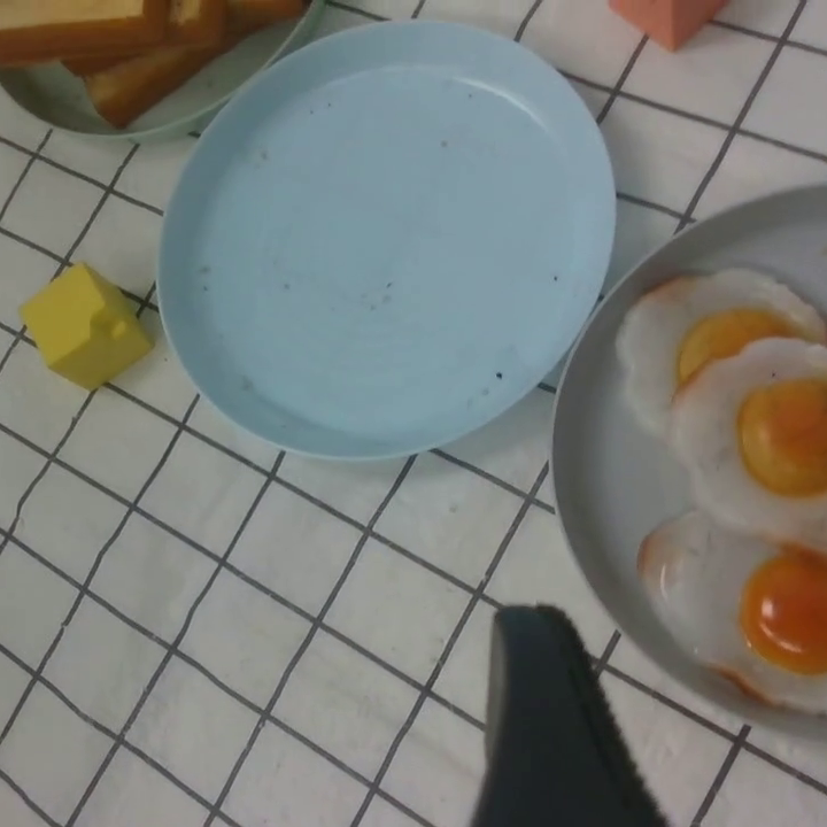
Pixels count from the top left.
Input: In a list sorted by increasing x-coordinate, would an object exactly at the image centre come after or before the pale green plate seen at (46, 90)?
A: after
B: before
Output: A
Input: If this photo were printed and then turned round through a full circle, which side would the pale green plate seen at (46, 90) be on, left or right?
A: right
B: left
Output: B
